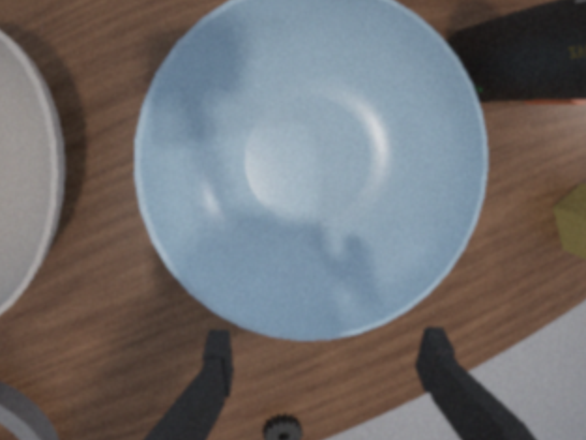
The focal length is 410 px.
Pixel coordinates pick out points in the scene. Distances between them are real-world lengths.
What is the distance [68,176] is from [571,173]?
1.226 ft

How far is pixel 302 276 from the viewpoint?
239mm

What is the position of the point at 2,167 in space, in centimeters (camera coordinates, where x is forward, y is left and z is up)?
(20.1, 17.3, 3.6)

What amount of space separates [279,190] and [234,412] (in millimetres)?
162

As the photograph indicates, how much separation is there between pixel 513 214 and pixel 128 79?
0.28 metres

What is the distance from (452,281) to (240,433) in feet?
0.64

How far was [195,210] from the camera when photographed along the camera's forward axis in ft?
0.71

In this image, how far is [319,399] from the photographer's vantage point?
0.28 meters

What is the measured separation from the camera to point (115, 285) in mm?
233

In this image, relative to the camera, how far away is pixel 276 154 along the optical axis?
0.768ft

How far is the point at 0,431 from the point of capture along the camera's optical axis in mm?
232

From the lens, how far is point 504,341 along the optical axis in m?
0.31

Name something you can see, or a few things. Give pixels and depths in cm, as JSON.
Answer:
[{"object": "can", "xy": [562, 51], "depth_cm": 14.5}, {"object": "gear", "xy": [287, 433], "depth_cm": 27.4}, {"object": "bowl", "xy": [311, 160], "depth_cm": 23.9}]

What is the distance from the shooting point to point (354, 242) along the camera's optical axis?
249mm

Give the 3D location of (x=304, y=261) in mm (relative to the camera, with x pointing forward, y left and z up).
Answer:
(243, -7, -25)
